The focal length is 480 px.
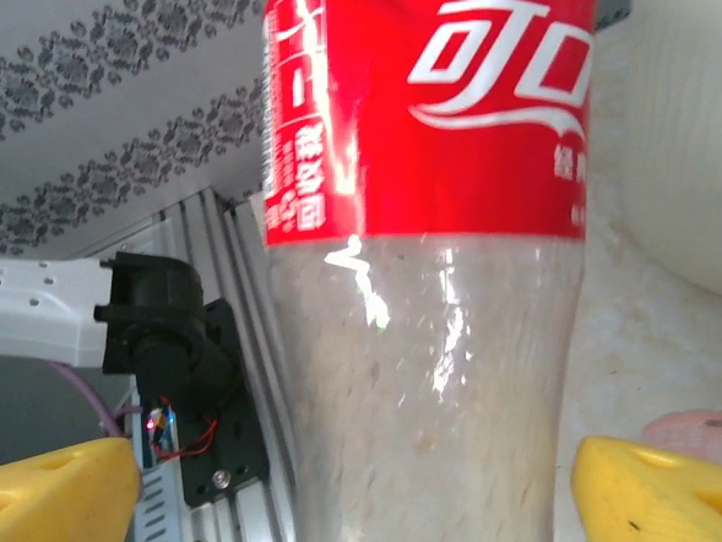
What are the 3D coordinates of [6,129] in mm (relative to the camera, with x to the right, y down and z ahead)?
(-386, -154, 515)

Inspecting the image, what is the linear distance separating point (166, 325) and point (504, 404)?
0.940 ft

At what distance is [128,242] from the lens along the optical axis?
62.7 centimetres

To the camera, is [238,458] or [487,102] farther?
[238,458]

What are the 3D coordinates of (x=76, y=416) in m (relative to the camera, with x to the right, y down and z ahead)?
(-0.288, 0.147, 0.477)

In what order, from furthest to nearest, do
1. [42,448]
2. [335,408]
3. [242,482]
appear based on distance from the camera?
[42,448]
[242,482]
[335,408]

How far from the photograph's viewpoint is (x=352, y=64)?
7.3 cm

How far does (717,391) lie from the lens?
32.2 cm

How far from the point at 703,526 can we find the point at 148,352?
32.4 cm

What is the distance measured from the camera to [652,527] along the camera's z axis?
71 millimetres

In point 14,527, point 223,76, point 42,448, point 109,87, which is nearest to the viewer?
point 14,527

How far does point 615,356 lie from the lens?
35.6 centimetres

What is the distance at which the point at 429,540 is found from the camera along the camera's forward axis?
3.19 inches

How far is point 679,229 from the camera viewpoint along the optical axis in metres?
0.35

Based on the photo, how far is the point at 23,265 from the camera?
0.31m

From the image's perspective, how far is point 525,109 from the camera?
7.3 cm

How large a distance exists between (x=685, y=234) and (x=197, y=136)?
527 millimetres

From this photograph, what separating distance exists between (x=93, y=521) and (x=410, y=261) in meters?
0.07

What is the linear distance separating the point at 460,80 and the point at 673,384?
0.35 m

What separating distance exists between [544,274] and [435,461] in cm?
3.7

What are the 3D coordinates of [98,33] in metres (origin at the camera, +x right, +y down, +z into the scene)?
(-0.270, -0.244, 0.491)

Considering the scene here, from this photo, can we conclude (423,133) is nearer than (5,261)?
Yes

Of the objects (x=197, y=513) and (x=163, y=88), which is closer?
(x=197, y=513)
